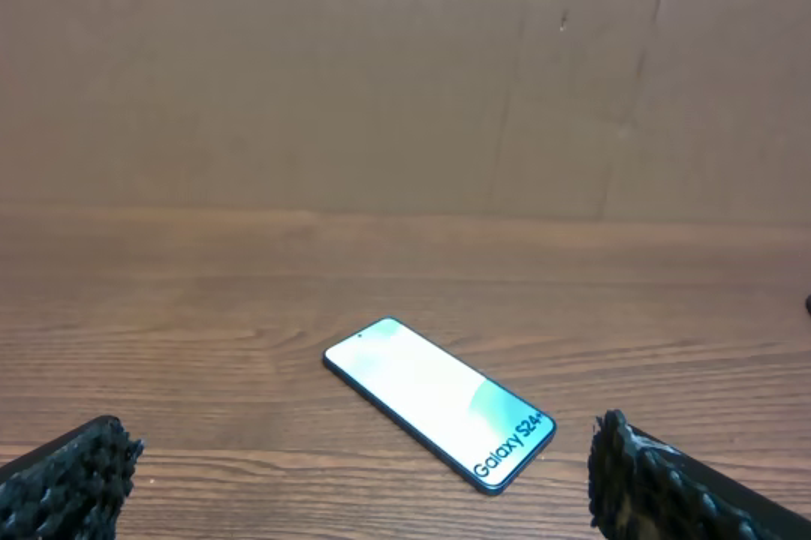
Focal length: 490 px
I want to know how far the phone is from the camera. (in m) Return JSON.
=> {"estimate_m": 0.315}
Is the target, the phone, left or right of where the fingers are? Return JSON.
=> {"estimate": "right"}
